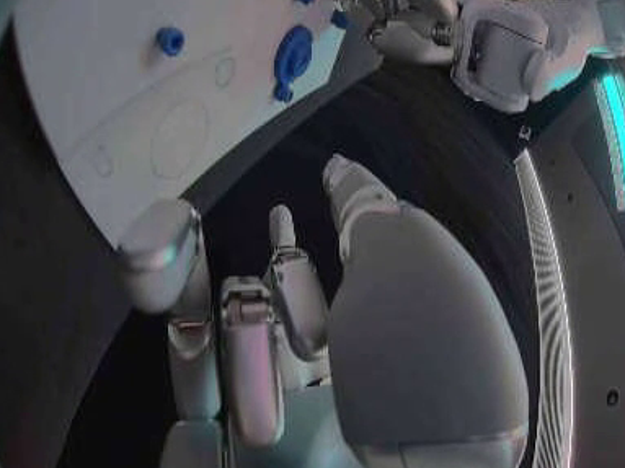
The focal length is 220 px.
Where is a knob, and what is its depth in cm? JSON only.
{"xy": [294, 51], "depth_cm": 20.2}
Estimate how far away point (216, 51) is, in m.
0.127
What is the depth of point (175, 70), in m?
0.105
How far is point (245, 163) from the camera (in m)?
0.302
